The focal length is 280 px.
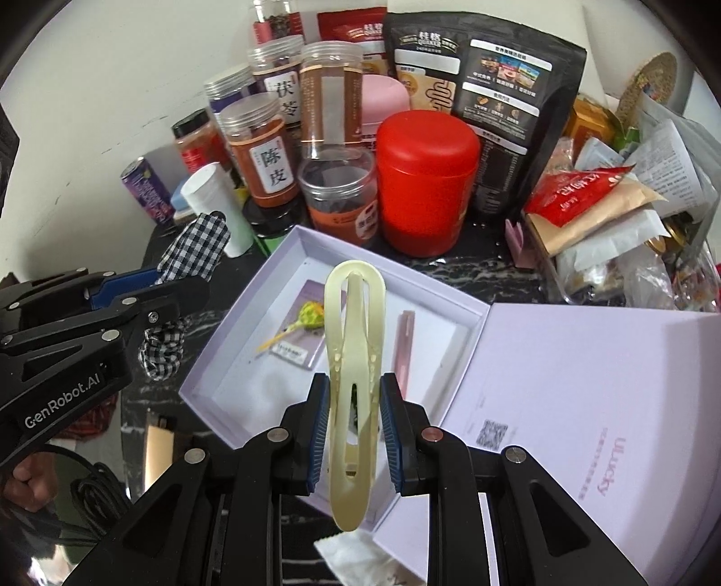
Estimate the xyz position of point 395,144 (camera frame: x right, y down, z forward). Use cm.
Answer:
(3.5, -14.0, 20.8)

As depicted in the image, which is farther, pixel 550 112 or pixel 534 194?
pixel 534 194

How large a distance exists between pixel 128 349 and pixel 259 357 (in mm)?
226

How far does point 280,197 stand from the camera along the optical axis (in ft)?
0.889

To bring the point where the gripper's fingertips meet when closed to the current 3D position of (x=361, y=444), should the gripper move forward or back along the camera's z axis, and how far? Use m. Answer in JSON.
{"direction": "back", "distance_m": 0.030}

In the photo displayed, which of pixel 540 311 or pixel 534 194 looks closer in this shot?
pixel 540 311

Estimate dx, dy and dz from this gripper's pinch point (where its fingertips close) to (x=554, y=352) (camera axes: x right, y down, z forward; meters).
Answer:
(0.139, -0.005, 0.028)

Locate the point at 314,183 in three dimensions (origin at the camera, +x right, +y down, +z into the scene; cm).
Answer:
(-4.0, -12.0, 24.9)

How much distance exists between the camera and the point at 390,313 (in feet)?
0.965

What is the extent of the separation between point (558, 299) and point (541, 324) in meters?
0.111

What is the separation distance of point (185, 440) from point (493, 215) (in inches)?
18.12

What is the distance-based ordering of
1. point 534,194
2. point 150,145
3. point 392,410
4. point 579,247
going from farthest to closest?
point 150,145, point 534,194, point 579,247, point 392,410

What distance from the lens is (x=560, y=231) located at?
22.1 cm

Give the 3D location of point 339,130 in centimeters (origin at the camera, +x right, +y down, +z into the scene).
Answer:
(-1.3, -15.4, 20.5)

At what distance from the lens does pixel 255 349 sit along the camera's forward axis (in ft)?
0.959

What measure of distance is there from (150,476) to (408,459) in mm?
313

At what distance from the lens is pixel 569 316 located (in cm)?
16.3

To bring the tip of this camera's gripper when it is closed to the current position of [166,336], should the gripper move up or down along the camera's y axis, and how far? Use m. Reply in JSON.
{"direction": "up", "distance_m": 0.022}

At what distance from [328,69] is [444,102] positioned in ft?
0.469

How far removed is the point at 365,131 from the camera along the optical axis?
0.799 ft

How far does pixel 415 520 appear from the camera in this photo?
5.80 inches

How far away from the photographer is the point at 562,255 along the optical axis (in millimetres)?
252

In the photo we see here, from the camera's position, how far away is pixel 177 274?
0.117 metres

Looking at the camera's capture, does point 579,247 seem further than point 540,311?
Yes

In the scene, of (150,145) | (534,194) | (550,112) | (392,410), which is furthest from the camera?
(150,145)

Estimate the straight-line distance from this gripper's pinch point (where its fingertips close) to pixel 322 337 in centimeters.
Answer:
14.8

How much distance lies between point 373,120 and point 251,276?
23.8cm
